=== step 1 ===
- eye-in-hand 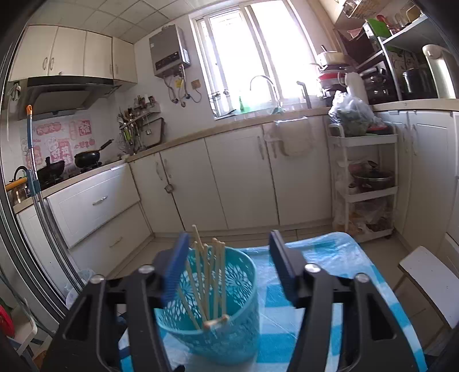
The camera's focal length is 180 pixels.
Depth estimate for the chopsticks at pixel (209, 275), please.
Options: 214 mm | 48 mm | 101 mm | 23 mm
214 mm
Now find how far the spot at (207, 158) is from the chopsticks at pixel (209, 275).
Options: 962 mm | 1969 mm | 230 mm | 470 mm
962 mm
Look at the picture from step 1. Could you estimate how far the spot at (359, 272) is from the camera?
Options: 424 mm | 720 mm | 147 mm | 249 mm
249 mm
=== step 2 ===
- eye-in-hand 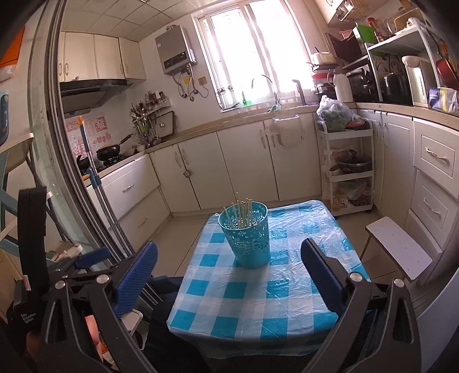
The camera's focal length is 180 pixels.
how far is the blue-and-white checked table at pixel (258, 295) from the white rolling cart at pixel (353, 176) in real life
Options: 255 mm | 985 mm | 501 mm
985 mm
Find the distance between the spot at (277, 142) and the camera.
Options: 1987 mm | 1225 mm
1225 mm
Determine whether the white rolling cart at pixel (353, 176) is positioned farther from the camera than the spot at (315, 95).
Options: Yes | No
No
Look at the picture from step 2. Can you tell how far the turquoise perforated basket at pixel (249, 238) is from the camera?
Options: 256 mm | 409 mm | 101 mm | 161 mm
409 mm
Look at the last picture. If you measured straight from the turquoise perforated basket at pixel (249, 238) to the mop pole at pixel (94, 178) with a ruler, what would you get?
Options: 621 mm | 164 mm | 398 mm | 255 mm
621 mm
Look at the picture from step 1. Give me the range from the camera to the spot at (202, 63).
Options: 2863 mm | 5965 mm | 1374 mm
1374 mm
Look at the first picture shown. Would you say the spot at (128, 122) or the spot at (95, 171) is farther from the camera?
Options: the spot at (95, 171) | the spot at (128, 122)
the spot at (128, 122)
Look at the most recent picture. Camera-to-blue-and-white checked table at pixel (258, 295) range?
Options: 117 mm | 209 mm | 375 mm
375 mm
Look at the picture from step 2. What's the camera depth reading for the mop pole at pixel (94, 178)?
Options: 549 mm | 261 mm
549 mm
